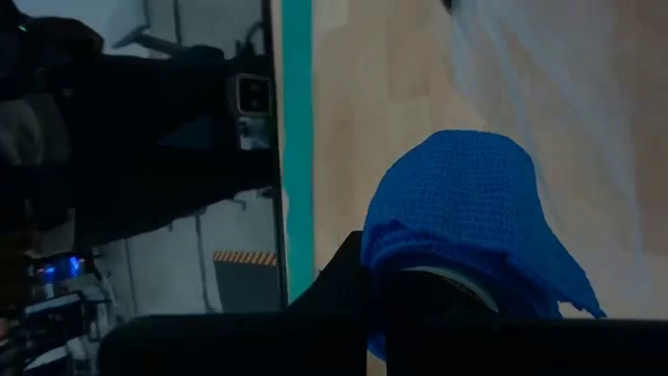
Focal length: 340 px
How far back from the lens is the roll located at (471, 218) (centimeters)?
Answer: About 7.6 cm
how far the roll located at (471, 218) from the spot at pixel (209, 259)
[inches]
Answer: About 91.5 in
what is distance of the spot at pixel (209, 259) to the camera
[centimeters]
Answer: About 218.9 cm
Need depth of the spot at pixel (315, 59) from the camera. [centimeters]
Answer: About 35.5 cm
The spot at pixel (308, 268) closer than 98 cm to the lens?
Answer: Yes
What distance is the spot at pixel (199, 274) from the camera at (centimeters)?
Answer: About 231.3 cm
